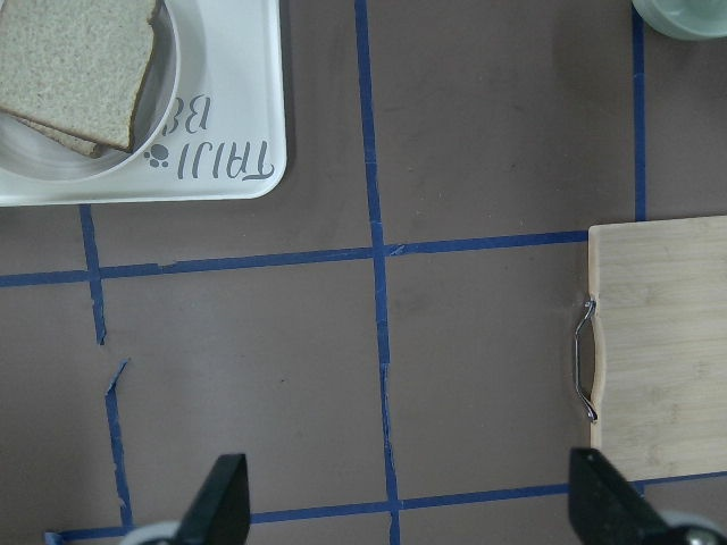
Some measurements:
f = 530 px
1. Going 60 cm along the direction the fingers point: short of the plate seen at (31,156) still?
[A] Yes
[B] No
[B]
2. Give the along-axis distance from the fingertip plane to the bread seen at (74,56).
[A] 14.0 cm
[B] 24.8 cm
[B]
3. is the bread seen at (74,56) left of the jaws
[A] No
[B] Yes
[B]
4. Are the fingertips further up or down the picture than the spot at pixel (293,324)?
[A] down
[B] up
[A]
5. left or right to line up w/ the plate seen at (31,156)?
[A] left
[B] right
[A]
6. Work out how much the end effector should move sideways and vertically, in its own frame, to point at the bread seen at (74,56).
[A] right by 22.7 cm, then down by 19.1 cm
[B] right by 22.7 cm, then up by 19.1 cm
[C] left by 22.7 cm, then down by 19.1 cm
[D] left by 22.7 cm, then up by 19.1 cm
[D]
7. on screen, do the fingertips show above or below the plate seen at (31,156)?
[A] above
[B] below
[B]
